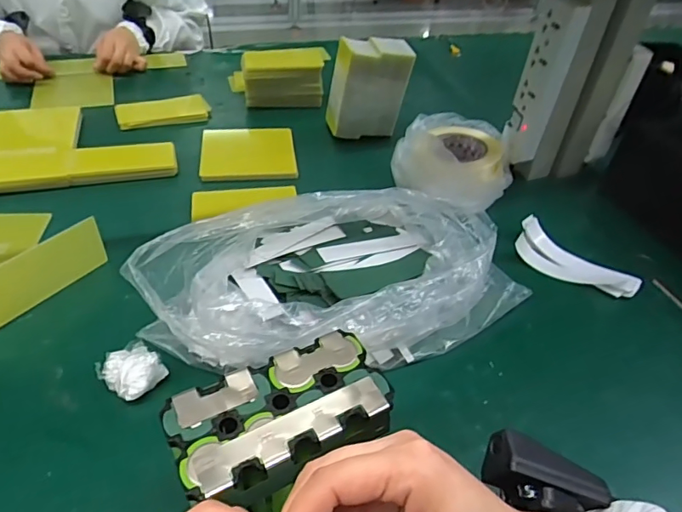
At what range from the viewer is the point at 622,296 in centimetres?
59.6

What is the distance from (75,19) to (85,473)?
36.75 inches

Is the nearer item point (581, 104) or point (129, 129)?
point (581, 104)

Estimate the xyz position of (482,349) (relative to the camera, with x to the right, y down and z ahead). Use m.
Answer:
(0.151, 0.100, 0.529)

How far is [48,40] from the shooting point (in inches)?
39.68

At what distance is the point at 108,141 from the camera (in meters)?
0.802

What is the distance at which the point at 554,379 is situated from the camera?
506 millimetres

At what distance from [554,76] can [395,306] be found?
394mm

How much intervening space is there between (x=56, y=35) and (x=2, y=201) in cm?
51.5

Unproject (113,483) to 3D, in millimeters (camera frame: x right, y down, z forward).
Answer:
(-186, 186, 406)

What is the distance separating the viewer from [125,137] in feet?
2.639

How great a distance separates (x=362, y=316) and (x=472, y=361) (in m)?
0.145

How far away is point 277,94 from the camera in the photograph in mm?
881

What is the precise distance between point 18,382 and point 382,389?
1.201ft

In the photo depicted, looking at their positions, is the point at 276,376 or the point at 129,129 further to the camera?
the point at 129,129

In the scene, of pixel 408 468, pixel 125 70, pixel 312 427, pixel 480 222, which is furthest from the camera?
pixel 125 70

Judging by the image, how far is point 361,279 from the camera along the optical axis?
52.4 cm

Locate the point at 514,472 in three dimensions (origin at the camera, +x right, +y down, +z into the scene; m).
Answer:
(0.100, 0.125, 0.286)

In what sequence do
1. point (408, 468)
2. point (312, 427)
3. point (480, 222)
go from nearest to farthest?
1. point (408, 468)
2. point (312, 427)
3. point (480, 222)

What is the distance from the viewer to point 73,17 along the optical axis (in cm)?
99.2

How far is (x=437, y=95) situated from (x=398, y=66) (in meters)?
0.446

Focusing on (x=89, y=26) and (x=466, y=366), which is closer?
(x=466, y=366)

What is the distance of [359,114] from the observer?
796 millimetres
